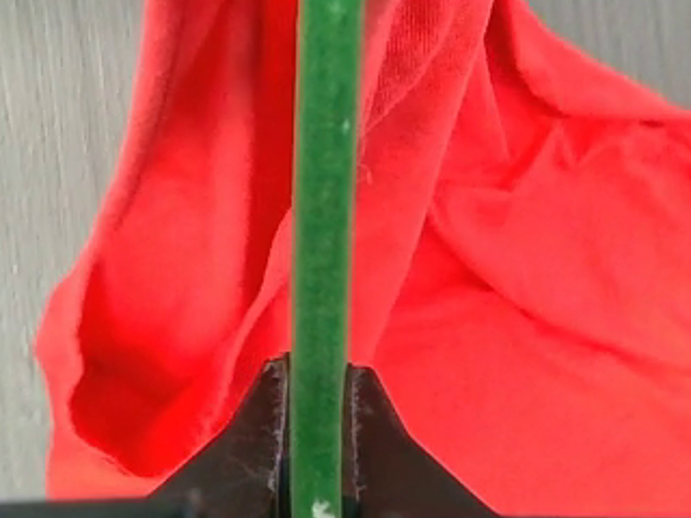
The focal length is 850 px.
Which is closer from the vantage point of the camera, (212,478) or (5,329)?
(212,478)

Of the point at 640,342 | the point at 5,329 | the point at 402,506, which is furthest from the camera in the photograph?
the point at 640,342

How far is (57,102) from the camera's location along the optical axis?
46.1 centimetres

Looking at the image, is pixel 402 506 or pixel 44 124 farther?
pixel 44 124

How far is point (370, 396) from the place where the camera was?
4.78 inches

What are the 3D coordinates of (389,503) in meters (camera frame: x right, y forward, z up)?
(0.004, 0.083, -0.024)

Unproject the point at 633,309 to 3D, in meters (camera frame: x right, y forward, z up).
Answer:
(0.172, 0.503, -0.030)

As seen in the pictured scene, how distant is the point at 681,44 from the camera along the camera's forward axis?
0.540 m

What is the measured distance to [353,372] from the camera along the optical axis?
134 mm

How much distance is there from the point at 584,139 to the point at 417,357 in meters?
0.163

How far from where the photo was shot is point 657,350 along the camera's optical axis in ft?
1.641

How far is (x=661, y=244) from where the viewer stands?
51.2 cm

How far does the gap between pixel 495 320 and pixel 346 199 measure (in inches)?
16.85

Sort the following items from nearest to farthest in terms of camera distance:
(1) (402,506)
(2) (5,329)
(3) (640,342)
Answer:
(1) (402,506), (2) (5,329), (3) (640,342)

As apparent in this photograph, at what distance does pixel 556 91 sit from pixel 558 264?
0.326 ft

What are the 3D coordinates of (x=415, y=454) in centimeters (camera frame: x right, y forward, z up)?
(0.8, 9.8, -2.3)

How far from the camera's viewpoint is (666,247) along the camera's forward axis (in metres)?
0.512

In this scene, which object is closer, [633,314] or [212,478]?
[212,478]

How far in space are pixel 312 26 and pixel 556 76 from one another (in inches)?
17.50

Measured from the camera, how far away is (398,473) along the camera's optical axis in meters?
0.092

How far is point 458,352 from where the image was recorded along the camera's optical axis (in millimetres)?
487

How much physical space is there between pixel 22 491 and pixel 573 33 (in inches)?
16.36

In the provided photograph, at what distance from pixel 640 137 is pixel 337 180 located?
1.550 ft
